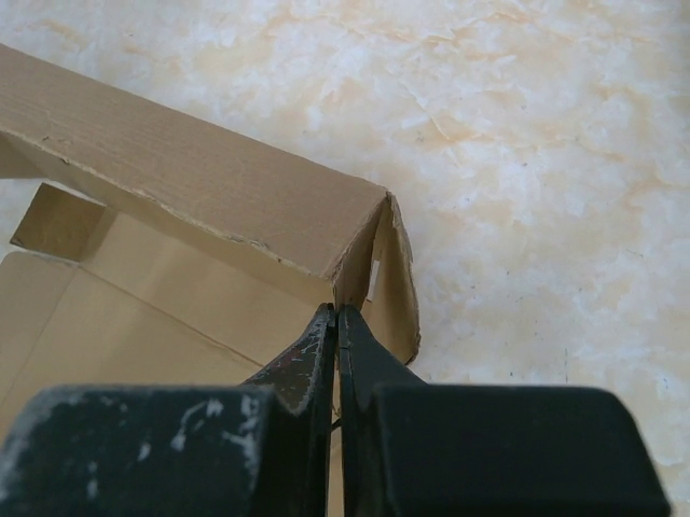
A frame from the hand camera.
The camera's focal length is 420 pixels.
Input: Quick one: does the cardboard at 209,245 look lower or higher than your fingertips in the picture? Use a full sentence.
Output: The cardboard at 209,245 is higher in the picture.
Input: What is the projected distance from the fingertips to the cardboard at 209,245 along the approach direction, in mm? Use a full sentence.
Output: Measured along the approach axis, the fingertips are short of the cardboard at 209,245 by 155 mm.
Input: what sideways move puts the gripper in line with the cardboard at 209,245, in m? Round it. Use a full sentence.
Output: The side offset from the fingertips to the cardboard at 209,245 works out to 0.11 m left.
